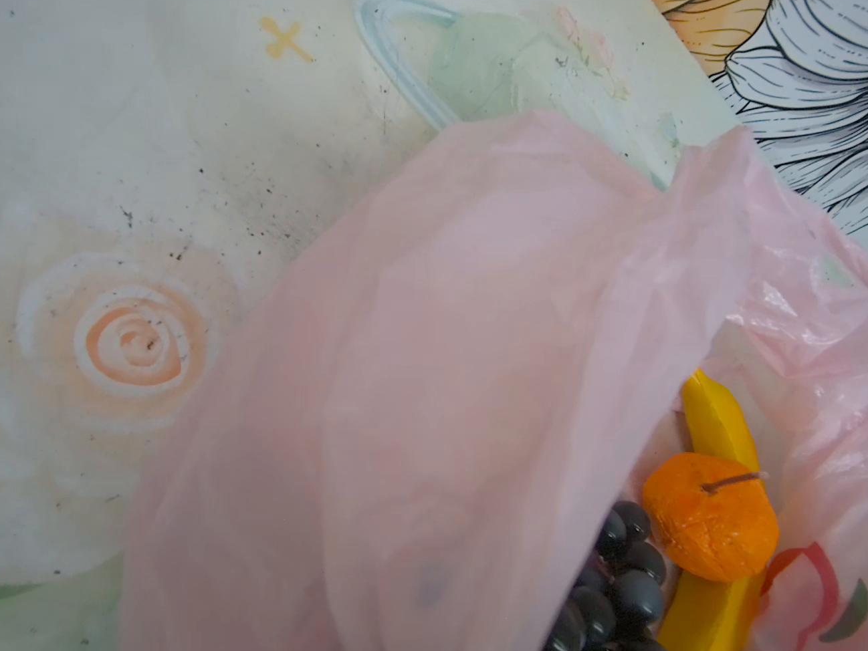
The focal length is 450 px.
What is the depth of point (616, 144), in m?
0.313
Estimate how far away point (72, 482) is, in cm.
12.2
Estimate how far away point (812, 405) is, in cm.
25.3
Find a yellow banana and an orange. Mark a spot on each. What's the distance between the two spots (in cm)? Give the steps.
Yellow banana: pixel (714, 609), depth: about 21.4 cm
Orange: pixel (705, 500), depth: about 21.0 cm
Difference in the image plane: about 5.1 cm
Depth difference = 21.4 - 21.0 = 0.4 cm
Total distance = sqrt(difference in the image plane^2 + depth difference^2) = sqrt(5.1^2 + 0.4^2) = 5.1 cm
